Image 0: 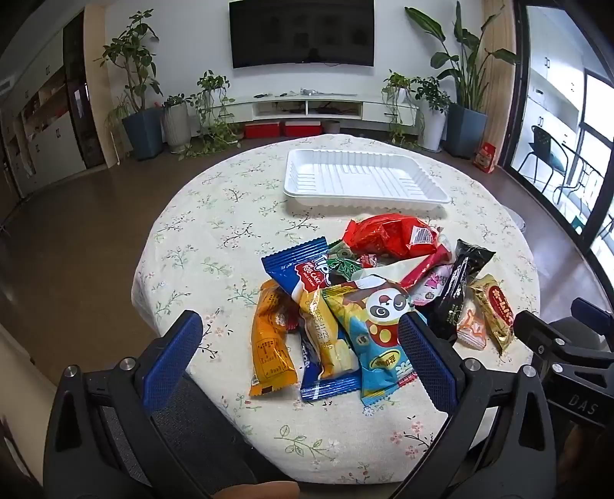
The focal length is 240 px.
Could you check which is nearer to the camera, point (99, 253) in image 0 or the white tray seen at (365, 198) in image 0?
The white tray seen at (365, 198) in image 0

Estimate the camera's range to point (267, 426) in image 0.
14.7 centimetres

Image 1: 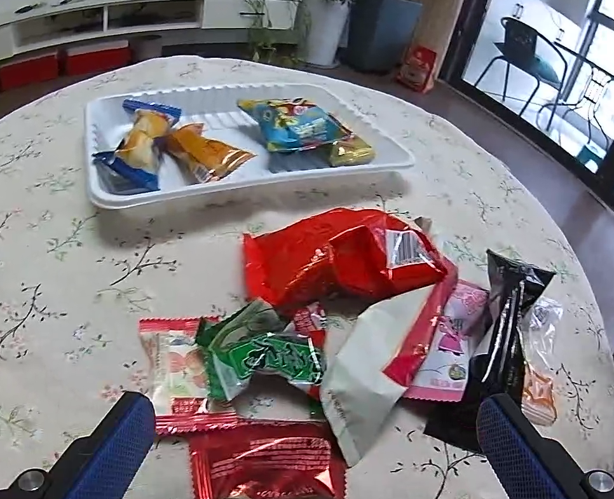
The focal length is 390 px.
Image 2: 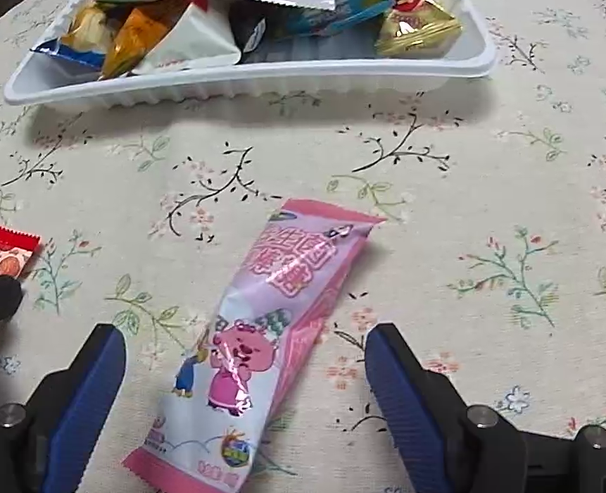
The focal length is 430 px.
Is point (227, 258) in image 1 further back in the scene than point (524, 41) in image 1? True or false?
False

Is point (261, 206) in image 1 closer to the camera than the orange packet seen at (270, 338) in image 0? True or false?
False

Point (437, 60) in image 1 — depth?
234.8 centimetres

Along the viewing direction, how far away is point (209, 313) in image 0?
23.2 centimetres

